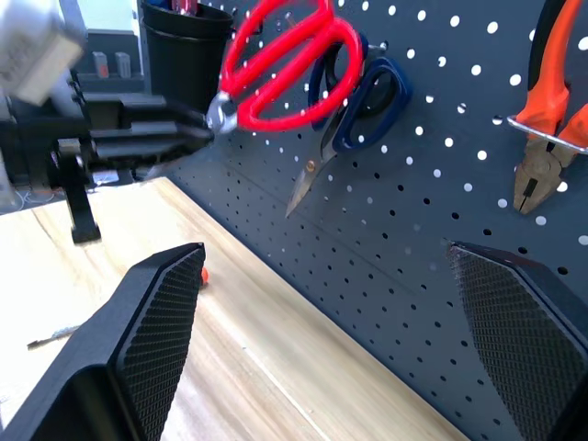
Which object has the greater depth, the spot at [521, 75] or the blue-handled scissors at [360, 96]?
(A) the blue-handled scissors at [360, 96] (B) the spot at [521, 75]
A
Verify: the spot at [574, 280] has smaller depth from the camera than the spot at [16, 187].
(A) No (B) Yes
A
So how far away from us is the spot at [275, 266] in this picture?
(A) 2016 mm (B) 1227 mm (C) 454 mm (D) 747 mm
C
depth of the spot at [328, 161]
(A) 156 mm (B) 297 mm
B
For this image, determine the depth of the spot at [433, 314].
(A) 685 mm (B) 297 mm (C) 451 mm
B
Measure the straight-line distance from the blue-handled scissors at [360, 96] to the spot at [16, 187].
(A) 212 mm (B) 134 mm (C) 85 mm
A
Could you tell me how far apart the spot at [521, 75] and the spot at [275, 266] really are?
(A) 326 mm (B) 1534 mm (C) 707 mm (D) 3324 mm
A
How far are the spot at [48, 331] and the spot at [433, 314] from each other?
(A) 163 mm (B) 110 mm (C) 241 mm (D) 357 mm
D
